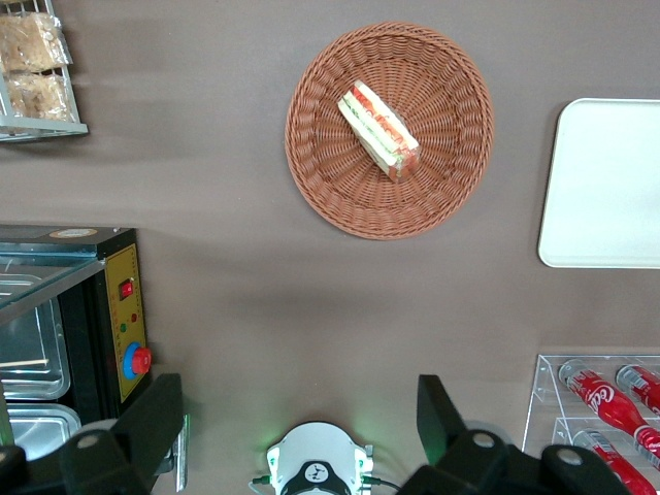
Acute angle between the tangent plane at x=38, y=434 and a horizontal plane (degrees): 2 degrees
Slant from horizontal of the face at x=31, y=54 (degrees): 12 degrees
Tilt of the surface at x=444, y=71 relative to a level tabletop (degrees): 59 degrees
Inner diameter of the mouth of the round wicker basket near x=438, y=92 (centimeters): 27 cm
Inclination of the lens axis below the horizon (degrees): 75 degrees
